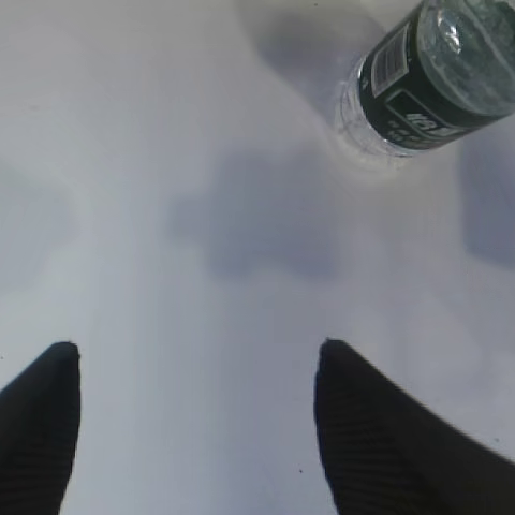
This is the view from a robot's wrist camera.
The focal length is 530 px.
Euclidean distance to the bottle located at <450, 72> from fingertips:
153mm
